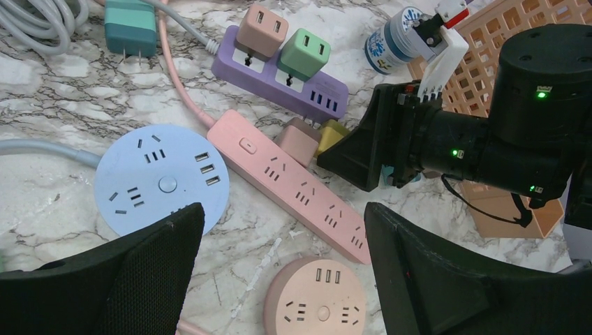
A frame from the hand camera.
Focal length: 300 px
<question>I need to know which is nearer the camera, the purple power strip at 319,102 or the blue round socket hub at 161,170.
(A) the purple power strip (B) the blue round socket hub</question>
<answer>(B)</answer>
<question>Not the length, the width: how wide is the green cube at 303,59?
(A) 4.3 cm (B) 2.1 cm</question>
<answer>(A)</answer>
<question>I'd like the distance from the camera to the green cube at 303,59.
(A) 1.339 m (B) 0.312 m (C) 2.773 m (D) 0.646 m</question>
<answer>(B)</answer>
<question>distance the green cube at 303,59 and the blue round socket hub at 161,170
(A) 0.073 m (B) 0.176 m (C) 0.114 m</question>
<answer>(B)</answer>
